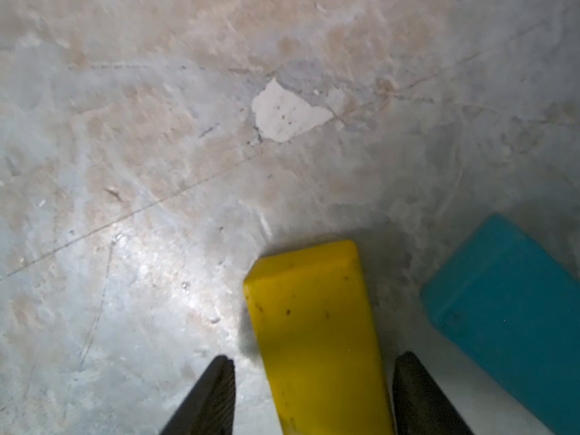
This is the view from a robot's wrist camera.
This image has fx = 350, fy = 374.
Relative to where the gripper currently aims, the yellow wedge @ column 317, row 323 lies 0.1 inches to the right and 0.8 inches up.
The distance between the lens and the yellow wedge @ column 317, row 323 is 3.3 inches.
